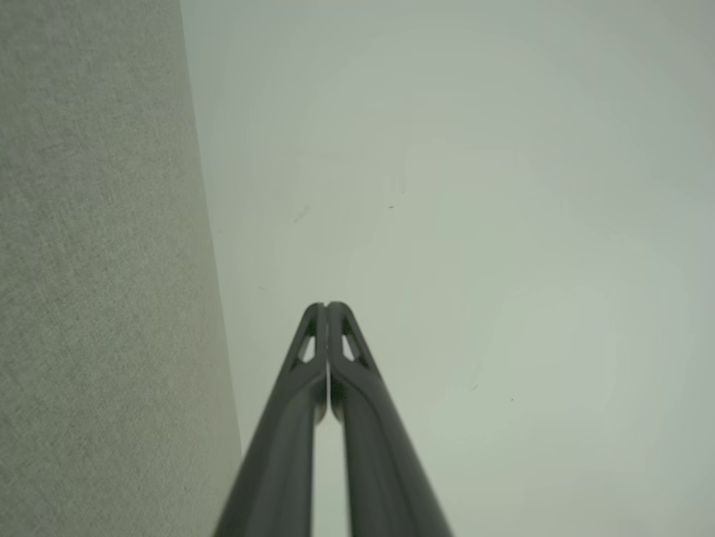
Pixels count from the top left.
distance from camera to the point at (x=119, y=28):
18.1 centimetres
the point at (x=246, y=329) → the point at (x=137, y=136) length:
54.4 centimetres
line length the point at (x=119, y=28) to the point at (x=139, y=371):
19.6 centimetres
